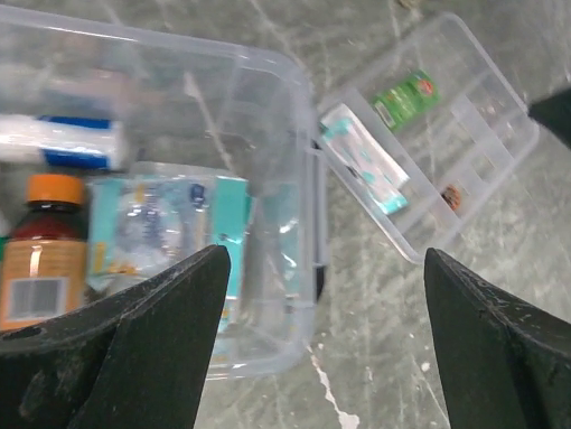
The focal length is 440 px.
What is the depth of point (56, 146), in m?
0.265
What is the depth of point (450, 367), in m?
0.116
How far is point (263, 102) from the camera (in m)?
0.270
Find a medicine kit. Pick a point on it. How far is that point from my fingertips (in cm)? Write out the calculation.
Where the fingertips would meet: at (346, 259), depth: about 14.9 cm
Medicine kit: at (211, 148), depth: about 33.3 cm
Forward = object depth - fingertip depth = 33.3 - 14.9 = 18.4 cm
Right of the fingertips: about -10.1 cm
Down from the fingertips: about -6.1 cm
Total distance = sqrt(forward^2 + right^2 + down^2) = sqrt(18.4^2 + (-10.1)^2 + (-6.1)^2) = 21.9 cm
